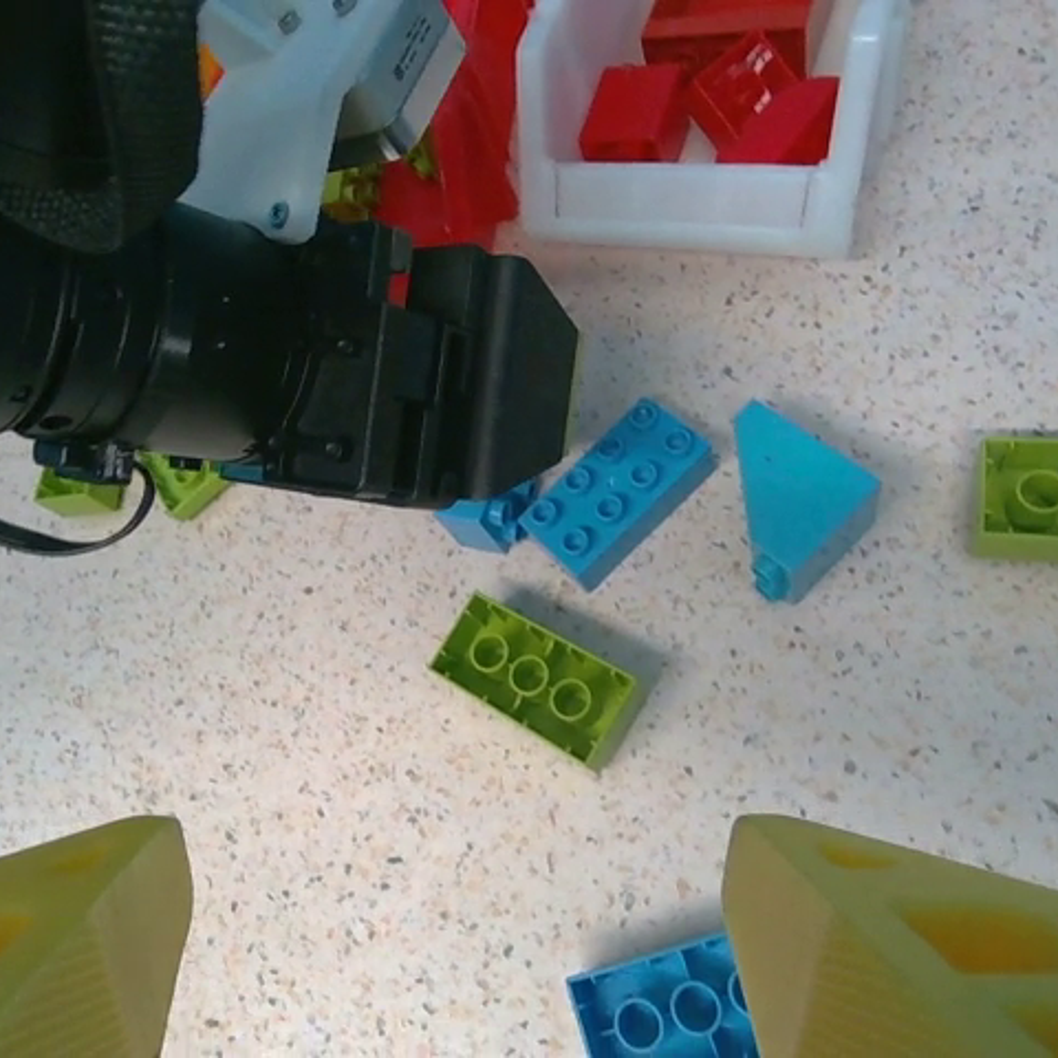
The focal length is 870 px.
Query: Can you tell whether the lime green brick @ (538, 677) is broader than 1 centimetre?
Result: Yes.
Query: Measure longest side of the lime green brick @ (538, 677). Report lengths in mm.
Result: 66 millimetres.
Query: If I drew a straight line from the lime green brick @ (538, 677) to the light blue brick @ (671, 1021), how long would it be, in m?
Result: 0.105 metres.
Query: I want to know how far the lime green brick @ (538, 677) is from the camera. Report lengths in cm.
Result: 28.7 centimetres.
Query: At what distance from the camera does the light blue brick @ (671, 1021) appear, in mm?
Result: 230 millimetres.
